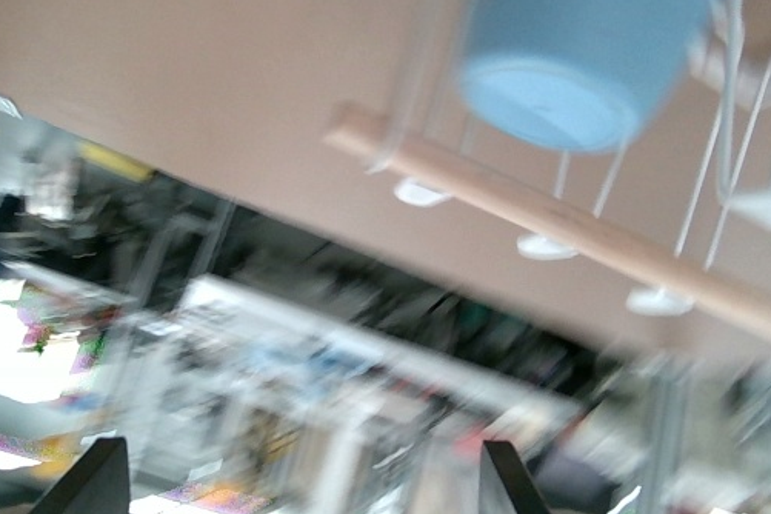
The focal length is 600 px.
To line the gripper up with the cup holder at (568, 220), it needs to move 87 mm to the right.
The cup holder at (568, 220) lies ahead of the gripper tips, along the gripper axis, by 44 mm.
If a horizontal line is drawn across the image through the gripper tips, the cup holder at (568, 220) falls above it.
